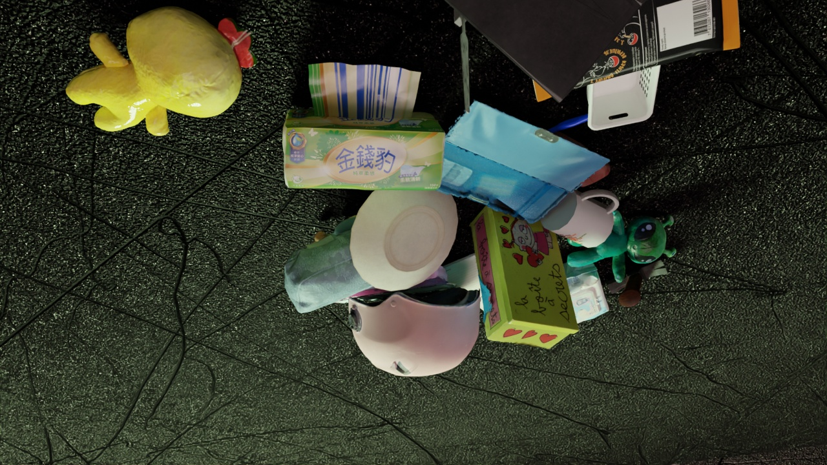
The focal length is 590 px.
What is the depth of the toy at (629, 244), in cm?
101.2
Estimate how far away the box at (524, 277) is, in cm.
92.3
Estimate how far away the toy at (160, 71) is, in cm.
65.5
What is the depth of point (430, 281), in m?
1.06
